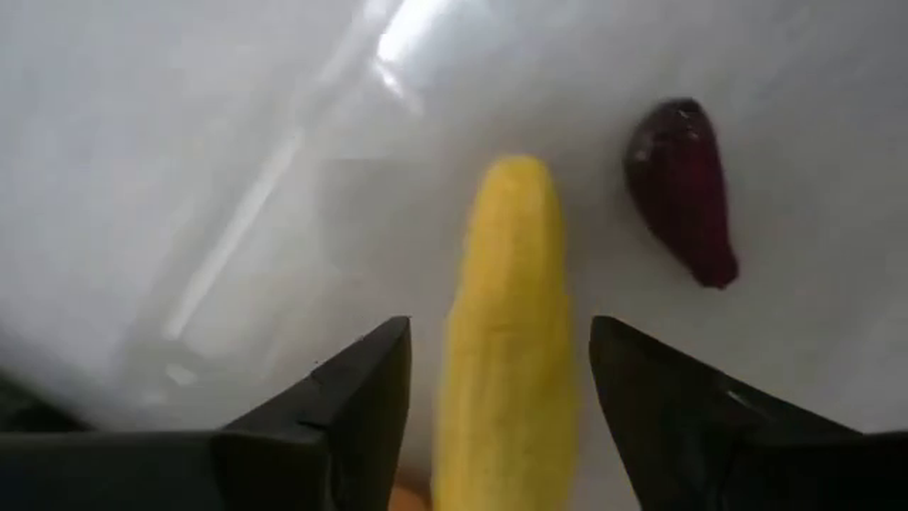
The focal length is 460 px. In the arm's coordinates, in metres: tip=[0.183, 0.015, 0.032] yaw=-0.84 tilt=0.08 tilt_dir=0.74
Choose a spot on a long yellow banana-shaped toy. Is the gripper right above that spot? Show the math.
Long yellow banana-shaped toy: at (507, 327)
Where the gripper would land: (497, 324)
Gap right in the image ≈ 0.002 m
Gap up in the image ≈ -0.001 m
Image right, in the arm's axes = (cos(yaw), sin(yaw)) = (cos(-0.84), sin(-0.84)) = (0.667, -0.745)
Image up, in the arm's axes = (-sin(yaw), cos(yaw)) = (0.745, 0.667)
Move = gap right * image right + gap up * image up = 0.002 * (0.667, -0.745) + (-0.001) * (0.745, 0.667) = (0.001, -0.002) m
New position = tip + move = (0.183, 0.015) + (0.001, -0.002) = (0.184, 0.013) m
Distance to move = sqrt(0.001^2 + (-0.002)^2) = 0.002 m
Lined up (within 0.02 m)? 0.002 < 0.02, so yes
